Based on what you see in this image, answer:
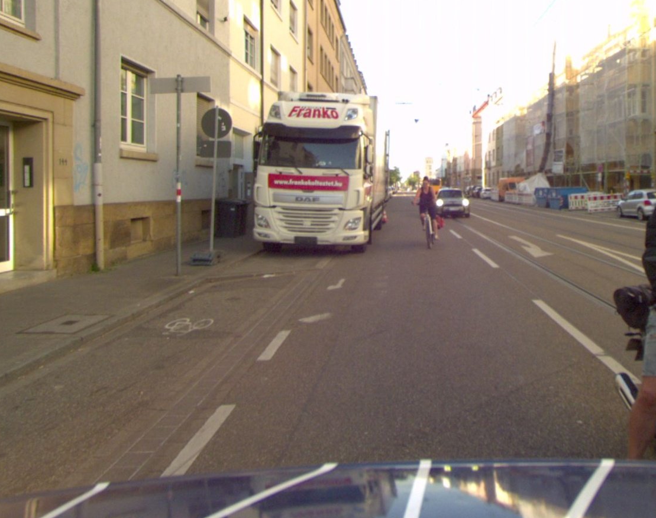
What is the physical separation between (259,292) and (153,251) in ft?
13.8

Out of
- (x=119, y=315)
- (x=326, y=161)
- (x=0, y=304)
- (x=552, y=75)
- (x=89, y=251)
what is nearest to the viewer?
(x=119, y=315)

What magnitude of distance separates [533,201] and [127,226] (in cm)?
3566

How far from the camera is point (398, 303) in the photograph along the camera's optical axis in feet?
25.7

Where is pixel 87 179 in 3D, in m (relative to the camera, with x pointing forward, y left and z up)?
(9.81, 3.87, 1.39)

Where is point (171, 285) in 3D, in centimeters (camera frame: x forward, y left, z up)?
(914, 231, -36)

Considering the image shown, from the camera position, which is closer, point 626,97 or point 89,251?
point 89,251

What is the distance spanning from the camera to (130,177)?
11185 millimetres

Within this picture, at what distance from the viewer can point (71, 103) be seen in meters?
9.08

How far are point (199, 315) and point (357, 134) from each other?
18.7 feet

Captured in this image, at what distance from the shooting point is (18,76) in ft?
26.6

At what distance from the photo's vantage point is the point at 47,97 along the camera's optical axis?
8517mm

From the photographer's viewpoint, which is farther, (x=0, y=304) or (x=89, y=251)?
(x=89, y=251)

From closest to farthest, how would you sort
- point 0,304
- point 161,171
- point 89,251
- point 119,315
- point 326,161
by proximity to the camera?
point 119,315
point 0,304
point 89,251
point 326,161
point 161,171

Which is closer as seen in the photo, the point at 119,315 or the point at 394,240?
the point at 119,315

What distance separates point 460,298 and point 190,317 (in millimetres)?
3682

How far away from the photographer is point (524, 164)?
53441 mm

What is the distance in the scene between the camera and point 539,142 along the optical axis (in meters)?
46.4

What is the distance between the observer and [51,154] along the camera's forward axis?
8.83 metres

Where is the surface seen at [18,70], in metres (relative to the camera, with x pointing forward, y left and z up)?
(8.12, 4.17, 2.67)

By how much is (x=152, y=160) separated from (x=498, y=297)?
778 cm

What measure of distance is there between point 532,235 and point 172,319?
41.9 ft

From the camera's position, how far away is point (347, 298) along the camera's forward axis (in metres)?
8.27
